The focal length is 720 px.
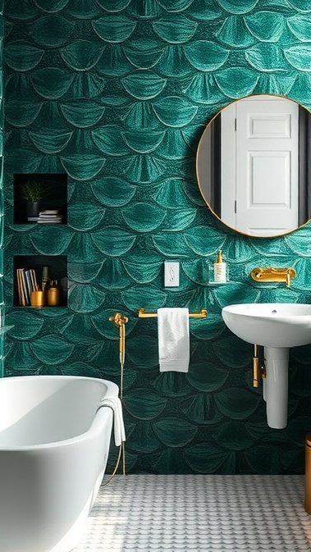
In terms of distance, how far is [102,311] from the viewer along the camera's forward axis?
3727mm

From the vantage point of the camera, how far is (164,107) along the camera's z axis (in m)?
3.64

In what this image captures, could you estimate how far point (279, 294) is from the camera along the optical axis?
370 centimetres

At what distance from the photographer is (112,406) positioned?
2.99 meters

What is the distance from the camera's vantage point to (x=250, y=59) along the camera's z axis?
11.9ft

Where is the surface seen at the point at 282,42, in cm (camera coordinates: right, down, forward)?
(65, -119, 361)

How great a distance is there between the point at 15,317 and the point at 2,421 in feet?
2.05

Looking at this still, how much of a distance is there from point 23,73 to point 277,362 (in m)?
1.92

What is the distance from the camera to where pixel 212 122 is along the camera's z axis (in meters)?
3.61

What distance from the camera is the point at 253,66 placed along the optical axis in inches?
142

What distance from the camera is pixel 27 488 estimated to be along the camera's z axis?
2.47 m

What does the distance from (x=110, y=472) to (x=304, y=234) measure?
5.13 ft

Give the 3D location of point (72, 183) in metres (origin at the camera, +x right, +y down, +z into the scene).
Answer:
(-0.42, -0.47, 3.69)

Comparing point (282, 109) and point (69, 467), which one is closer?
point (69, 467)

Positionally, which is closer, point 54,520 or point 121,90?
point 54,520

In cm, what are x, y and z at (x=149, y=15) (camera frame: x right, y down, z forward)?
(-3, -133, 360)

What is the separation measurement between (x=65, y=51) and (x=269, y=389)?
196cm

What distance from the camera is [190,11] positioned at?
3600mm

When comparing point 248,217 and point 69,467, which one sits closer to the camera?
point 69,467

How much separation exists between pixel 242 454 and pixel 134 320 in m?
0.87

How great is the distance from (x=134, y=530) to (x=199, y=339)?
1.02m
